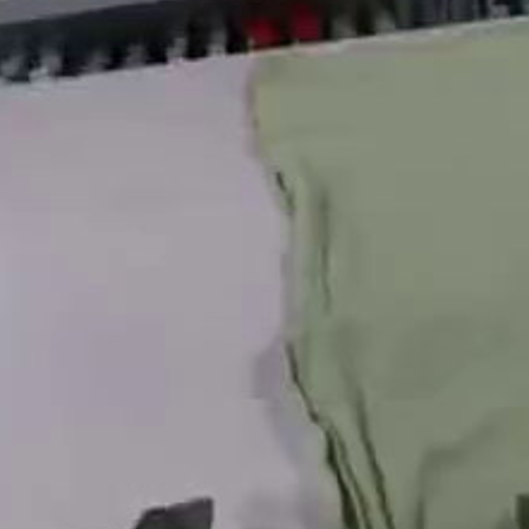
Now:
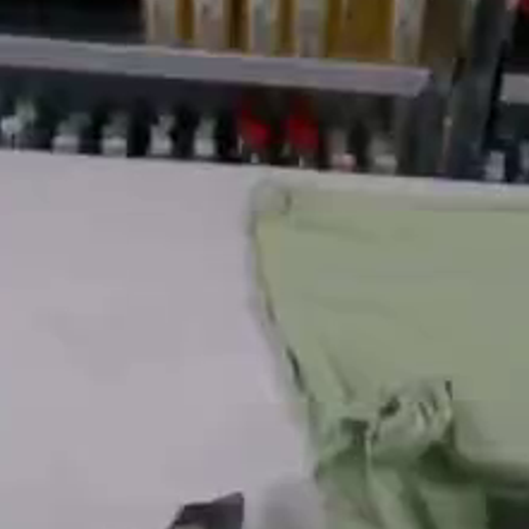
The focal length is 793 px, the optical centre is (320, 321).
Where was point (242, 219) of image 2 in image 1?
[243, 102]
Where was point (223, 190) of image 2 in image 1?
[225, 77]
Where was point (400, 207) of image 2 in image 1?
[371, 60]
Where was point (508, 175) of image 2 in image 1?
hidden
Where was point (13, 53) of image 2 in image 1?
[27, 7]
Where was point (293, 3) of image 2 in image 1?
out of view
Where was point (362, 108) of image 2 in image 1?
out of view
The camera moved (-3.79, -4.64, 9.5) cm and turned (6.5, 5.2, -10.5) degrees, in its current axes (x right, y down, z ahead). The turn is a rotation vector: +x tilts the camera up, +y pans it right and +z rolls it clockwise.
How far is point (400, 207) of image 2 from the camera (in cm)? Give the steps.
Same point in image 1: (371, 60)
Lens distortion: small
Corrected for the turn = (371, 60) rotated by (-6.5, -5.2, 10.5) degrees = (336, 164)
Disparity in x = 336 - 400 = -64 px
Pixels from centre = 336 - 320 = 16 px
Depth = (focal length · move right - pixels from centre · move ahead) / disparity = (793 · (-3.79) - 16 · 9.5) / (-64) = (-3005.47 - 152) / (-64) = -3157.47 / (-64) = 49.3 cm
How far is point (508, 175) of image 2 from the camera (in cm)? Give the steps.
Same point in image 1: hidden, so can't triangulate
Estimated depth ≈ 135.9 cm
